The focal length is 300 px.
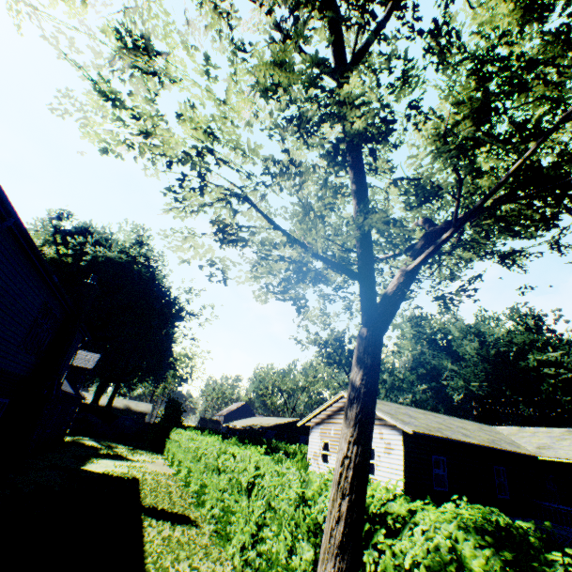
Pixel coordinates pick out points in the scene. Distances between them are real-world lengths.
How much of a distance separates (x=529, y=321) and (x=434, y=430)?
234ft

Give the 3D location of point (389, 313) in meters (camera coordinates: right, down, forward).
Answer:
(1.91, 0.50, 5.47)

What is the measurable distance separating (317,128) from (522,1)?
117 inches

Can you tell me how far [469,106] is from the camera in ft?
18.1

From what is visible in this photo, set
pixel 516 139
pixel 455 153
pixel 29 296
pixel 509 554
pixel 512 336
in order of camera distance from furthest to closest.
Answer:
pixel 512 336, pixel 29 296, pixel 516 139, pixel 509 554, pixel 455 153

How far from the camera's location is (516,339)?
2326 inches

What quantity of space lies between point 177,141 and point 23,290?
9.81m

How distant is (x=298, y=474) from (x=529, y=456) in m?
21.1

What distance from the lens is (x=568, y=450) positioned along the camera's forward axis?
1754 centimetres

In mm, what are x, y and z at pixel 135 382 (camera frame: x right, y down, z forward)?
(-36692, 23755, 74414)

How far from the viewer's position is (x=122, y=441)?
109 ft

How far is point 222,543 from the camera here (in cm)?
818

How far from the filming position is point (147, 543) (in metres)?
7.89

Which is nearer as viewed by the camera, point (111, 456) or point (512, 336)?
point (111, 456)

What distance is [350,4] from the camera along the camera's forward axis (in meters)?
2.93

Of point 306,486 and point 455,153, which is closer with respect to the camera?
point 455,153

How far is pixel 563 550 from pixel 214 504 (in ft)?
36.1

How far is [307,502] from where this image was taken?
5.98 meters

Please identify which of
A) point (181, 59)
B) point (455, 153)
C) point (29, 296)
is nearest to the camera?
point (455, 153)

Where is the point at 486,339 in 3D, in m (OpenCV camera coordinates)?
(46.88, 12.46, 68.73)

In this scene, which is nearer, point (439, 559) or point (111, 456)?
point (439, 559)

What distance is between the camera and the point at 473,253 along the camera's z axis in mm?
11411

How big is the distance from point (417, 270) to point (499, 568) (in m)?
4.44
